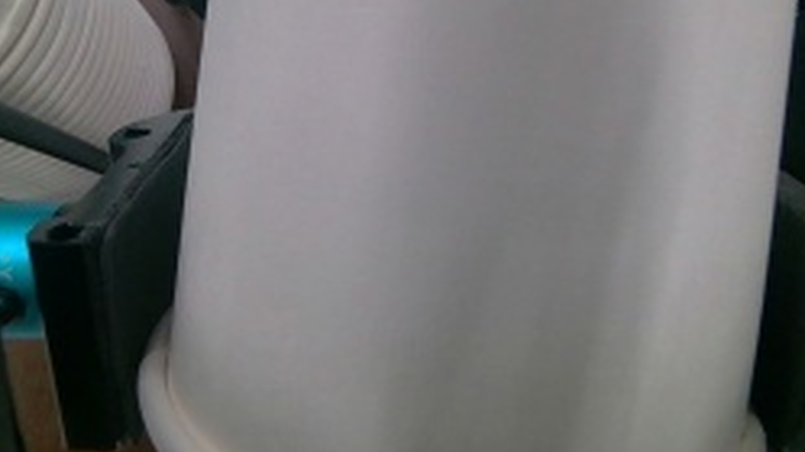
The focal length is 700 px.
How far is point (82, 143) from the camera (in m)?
0.166
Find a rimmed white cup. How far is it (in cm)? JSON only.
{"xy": [489, 56], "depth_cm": 5.5}
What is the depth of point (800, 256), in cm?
6.8
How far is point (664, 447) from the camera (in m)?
0.060
